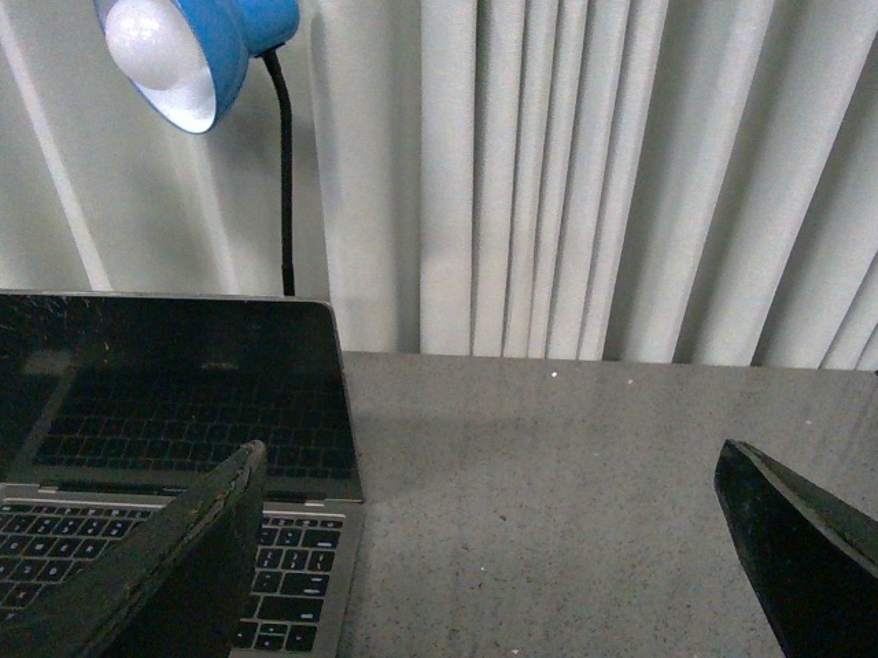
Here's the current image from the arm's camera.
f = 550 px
1. How far must I push the gripper forward so the fingertips line up with the blue lamp @ (184, 51)? [cm]
31.9 cm
2. Up or down in my own frame, to aim at the blue lamp @ (184, 51)?
up
3. left shift needed to align gripper with the blue lamp @ (184, 51)? Write 1 for yes and 0 for no.
1
